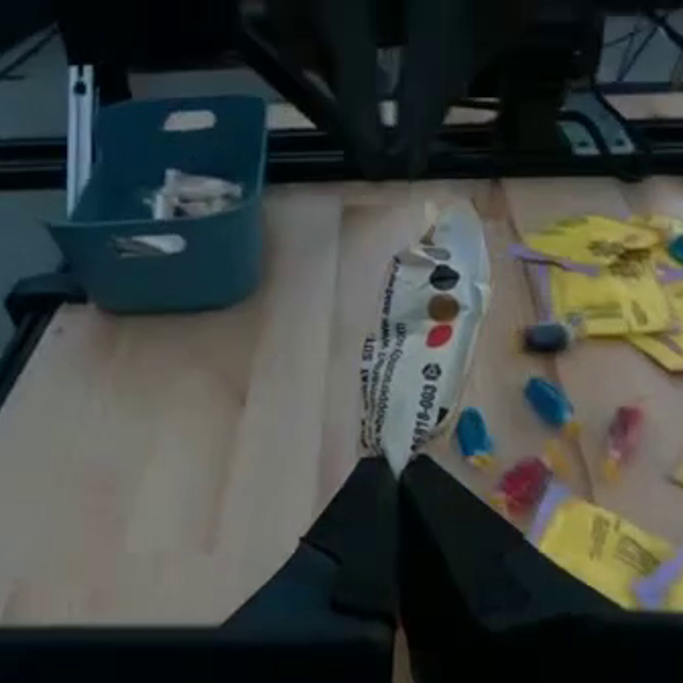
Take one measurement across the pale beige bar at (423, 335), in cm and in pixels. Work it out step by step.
True size ≈ 1.7 cm
Edges: (379, 323), (473, 350)
Size in pixels = √((473 − 379)² + (350 − 323)²) = 98 px
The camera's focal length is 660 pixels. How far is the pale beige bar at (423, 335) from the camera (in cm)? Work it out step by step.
Depth = focal length × true size / size in pixels = 660 × 1.7 / 98 = 11.4 cm
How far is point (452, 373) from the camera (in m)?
0.112
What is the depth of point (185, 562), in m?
0.313
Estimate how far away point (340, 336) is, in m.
0.429
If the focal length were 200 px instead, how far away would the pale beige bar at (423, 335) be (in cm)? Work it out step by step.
Depth = focal length × true size / size in pixels = 200 × 1.7 / 98 = 3.5 cm
